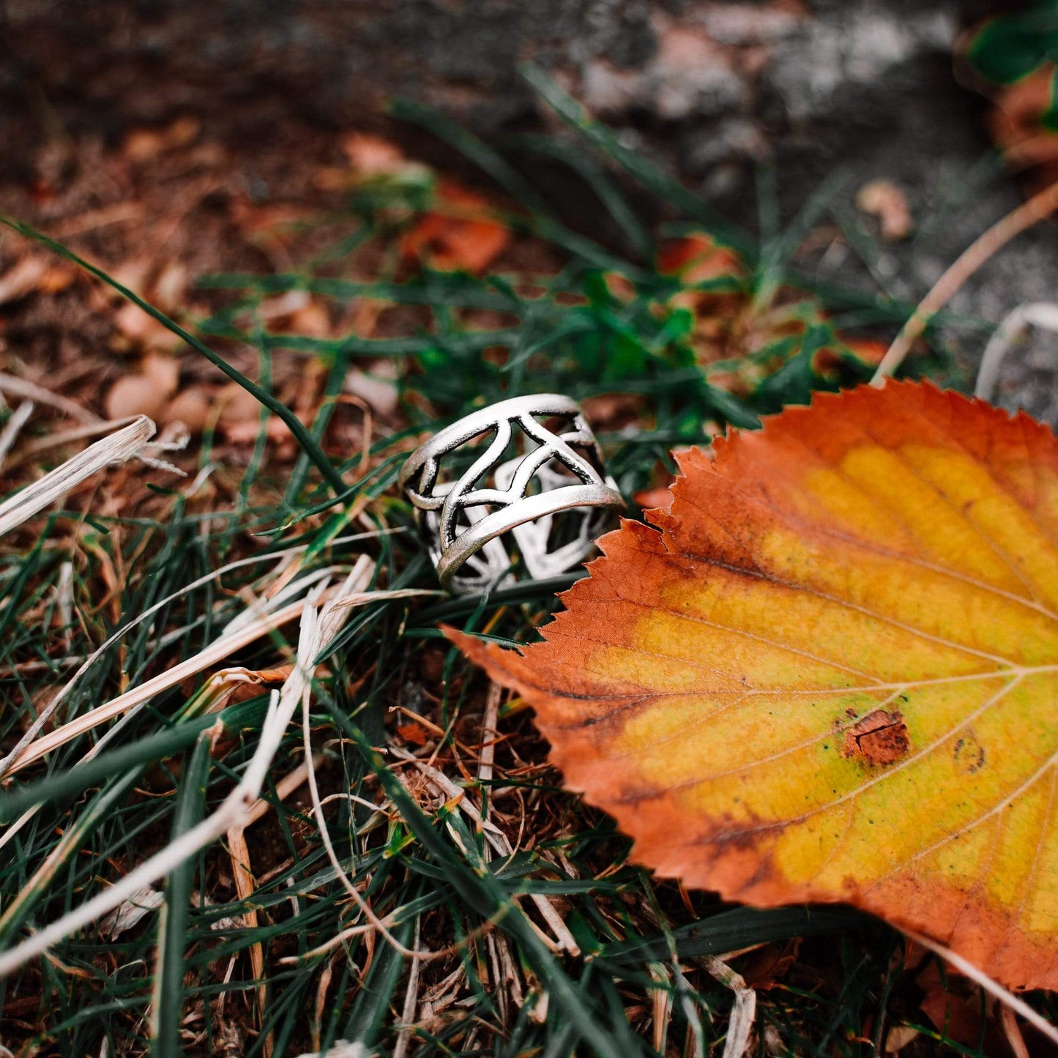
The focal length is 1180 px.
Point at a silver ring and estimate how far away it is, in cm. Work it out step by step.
Position in the image: (511, 491)
Edges: (420, 531), (600, 451)
Apparent size = sqrt((600 - 420)^2 + (531 - 451)^2) = 197 px
Physical size: about 2.1 cm
Distance from the camera = focal length * physical size / apparent size = 1180 * 2.1 / 197 = 12.6 cm
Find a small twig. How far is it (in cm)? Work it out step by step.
Position in the image: (489, 734)
Edges: (484, 782), (495, 684)
Apparent size = sqrt((495 - 484)^2 + (782 - 684)^2) = 99 px
Physical size: about 1.0 cm
Distance from the camera = focal length * physical size / apparent size = 1180 * 1.0 / 99 = 11.9 cm
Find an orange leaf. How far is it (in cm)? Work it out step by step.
Position in the image: (456, 233)
Edges: (401, 239), (504, 228)
Apparent size = sqrt((504 - 401)^2 + (239 - 228)^2) = 104 px
Physical size: about 1.5 cm
Distance from the camera = focal length * physical size / apparent size = 1180 * 1.5 / 104 = 17.0 cm
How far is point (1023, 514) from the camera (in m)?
0.111
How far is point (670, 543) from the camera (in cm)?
10.7
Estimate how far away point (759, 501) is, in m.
0.110
